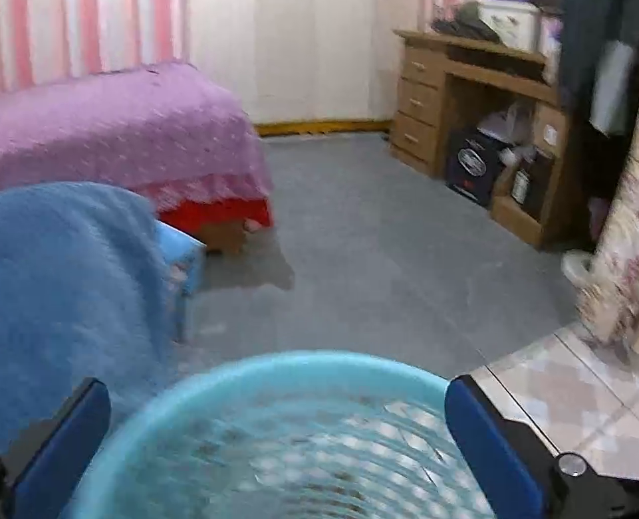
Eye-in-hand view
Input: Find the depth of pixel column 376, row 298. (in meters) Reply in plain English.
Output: Along the camera's viewing axis, pixel column 376, row 298 is 1.168 m out.
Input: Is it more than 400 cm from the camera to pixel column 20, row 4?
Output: no
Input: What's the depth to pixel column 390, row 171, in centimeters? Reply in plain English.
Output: The depth of pixel column 390, row 171 is 207.9 cm.
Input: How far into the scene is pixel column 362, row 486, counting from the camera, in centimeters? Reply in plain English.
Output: The camera sees pixel column 362, row 486 at a depth of 30.6 cm.
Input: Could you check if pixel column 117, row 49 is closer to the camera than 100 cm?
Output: no
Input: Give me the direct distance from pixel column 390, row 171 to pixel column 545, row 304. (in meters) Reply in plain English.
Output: distance from pixel column 390, row 171 to pixel column 545, row 304 is roughly 1.137 m
